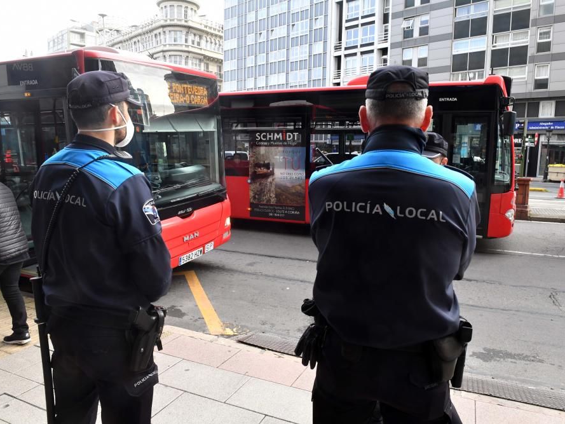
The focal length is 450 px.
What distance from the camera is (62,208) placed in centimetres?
202

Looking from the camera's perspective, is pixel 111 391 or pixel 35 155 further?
pixel 35 155

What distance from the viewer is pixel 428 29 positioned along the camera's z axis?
136 feet

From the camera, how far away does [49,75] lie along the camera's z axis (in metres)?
5.51

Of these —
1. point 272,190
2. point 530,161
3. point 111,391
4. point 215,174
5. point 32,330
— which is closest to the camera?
point 111,391

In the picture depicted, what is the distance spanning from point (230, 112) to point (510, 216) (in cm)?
625

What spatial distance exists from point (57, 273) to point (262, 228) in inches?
355

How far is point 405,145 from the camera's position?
69.9 inches

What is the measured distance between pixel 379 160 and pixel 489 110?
7.54 m

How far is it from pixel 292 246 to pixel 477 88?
4.56m

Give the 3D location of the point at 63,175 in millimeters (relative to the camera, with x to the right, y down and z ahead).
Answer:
(-1010, -170, 2077)

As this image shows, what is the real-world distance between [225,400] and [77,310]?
1.70 meters

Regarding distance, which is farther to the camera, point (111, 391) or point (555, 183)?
point (555, 183)

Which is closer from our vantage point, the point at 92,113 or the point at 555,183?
the point at 92,113

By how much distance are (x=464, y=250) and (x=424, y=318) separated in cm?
31

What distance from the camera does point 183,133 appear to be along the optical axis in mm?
6220

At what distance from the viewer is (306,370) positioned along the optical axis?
384 cm

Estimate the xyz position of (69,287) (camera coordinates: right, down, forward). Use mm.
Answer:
(-957, 337, 2027)

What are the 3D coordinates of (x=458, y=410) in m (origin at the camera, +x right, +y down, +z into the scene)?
(1.25, 1.41, 3.23)

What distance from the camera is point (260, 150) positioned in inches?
402

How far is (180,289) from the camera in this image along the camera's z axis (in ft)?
21.0

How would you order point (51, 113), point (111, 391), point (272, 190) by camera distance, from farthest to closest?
point (272, 190) → point (51, 113) → point (111, 391)

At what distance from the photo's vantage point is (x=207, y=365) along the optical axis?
3876 millimetres
